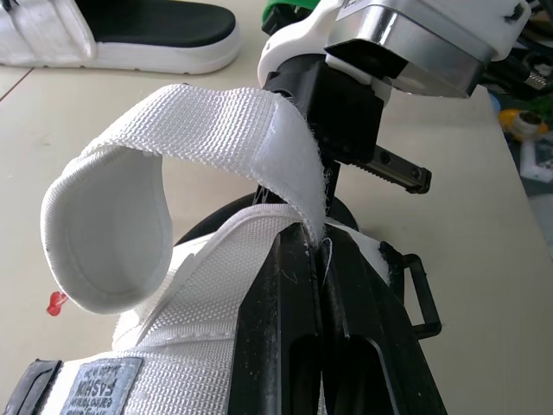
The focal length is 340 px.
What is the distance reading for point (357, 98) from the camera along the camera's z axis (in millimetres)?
136

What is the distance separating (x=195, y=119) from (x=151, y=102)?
0.01 metres

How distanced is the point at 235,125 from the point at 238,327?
42 mm

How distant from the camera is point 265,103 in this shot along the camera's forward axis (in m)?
0.08

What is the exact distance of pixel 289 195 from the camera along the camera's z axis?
76 millimetres

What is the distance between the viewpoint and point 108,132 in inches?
2.79

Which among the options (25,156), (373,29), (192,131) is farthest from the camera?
(25,156)

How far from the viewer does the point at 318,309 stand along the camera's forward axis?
6.3cm

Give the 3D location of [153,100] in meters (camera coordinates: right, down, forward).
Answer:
(-0.028, -0.024, 0.075)

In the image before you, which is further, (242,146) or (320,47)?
(320,47)

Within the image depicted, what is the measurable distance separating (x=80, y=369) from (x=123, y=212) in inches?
1.77

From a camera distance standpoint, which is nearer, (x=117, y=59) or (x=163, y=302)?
(x=163, y=302)

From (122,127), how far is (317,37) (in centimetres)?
9.4

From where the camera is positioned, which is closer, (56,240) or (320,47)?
(56,240)

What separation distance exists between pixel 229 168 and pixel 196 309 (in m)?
0.05

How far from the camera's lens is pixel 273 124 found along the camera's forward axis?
0.08 metres

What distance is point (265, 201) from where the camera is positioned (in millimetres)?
139

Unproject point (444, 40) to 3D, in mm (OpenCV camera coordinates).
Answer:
(45, -45, 91)

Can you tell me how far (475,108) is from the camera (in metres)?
0.25

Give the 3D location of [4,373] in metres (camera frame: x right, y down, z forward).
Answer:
(-0.115, 0.069, 0.141)

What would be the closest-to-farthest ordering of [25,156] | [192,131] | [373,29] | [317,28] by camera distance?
[192,131], [373,29], [317,28], [25,156]

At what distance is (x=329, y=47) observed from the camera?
12.2 cm

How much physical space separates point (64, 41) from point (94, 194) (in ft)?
0.76
